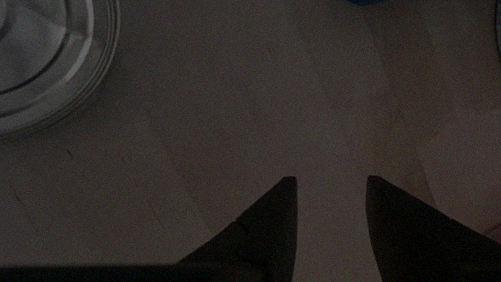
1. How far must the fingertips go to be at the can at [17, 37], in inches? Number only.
5.5
